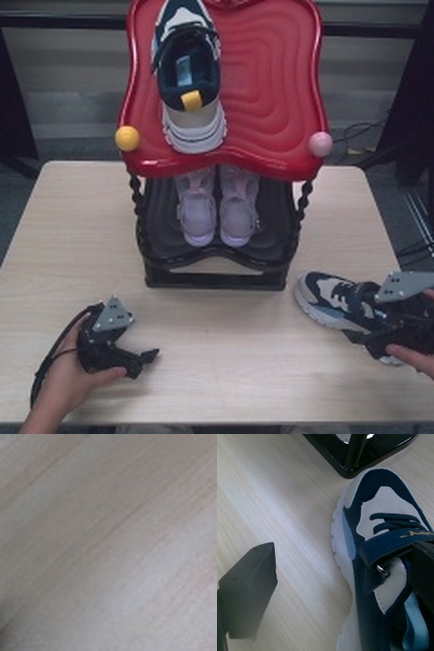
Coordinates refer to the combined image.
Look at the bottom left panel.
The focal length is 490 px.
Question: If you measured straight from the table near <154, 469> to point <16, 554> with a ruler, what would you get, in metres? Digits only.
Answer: 0.041

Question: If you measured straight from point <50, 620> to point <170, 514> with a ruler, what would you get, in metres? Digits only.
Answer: 0.039

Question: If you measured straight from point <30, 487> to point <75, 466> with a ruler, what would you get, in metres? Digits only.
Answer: 0.013

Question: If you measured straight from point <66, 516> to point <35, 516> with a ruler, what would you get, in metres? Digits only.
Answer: 0.008

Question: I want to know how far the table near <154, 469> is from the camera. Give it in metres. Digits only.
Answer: 0.127

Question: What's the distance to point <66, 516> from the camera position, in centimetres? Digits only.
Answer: 12.0

